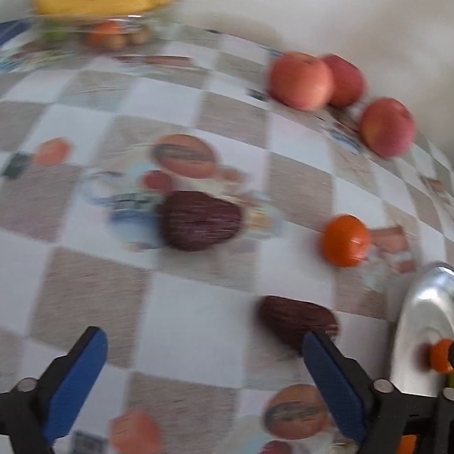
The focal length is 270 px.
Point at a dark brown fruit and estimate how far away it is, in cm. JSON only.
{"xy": [298, 322], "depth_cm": 14.5}
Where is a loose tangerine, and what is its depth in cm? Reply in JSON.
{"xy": [346, 240], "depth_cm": 16.7}
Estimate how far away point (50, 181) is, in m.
0.165
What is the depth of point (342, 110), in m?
0.293
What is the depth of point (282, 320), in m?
0.148
